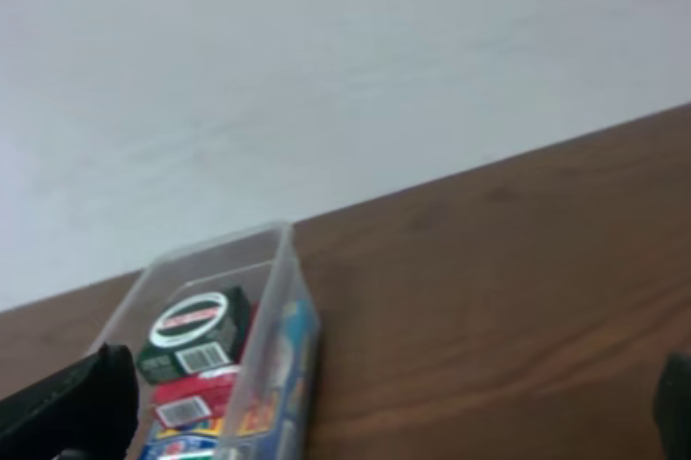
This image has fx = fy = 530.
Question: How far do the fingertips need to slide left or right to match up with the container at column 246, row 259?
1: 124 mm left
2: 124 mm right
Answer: 1: 124 mm left

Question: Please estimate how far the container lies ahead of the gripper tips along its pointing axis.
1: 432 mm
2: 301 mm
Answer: 2: 301 mm

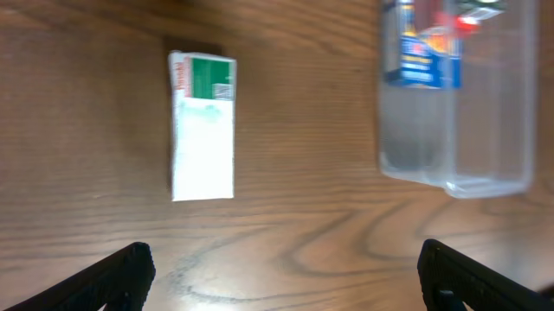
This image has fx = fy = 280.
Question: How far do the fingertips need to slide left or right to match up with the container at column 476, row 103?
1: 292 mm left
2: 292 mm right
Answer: 2: 292 mm right

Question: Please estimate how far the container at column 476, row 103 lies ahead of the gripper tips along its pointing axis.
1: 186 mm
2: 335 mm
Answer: 2: 335 mm

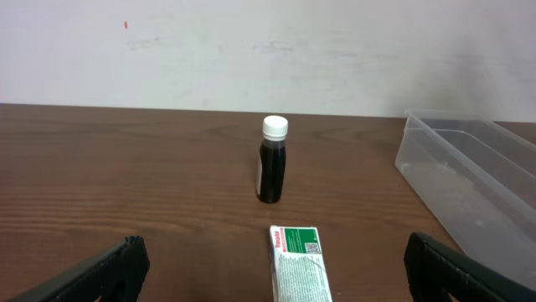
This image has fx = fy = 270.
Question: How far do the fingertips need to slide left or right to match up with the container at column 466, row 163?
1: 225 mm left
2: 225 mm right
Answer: 2: 225 mm right

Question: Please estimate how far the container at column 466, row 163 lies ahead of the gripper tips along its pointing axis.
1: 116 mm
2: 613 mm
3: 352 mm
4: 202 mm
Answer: 4: 202 mm

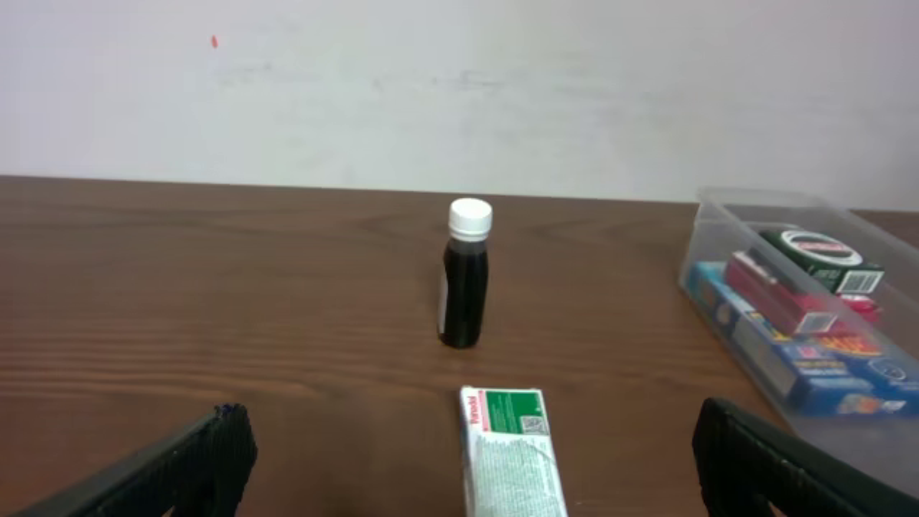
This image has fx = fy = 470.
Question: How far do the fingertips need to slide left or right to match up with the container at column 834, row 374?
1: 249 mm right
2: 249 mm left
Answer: 1: 249 mm right

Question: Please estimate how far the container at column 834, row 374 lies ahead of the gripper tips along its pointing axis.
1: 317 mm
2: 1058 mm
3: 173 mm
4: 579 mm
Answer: 3: 173 mm

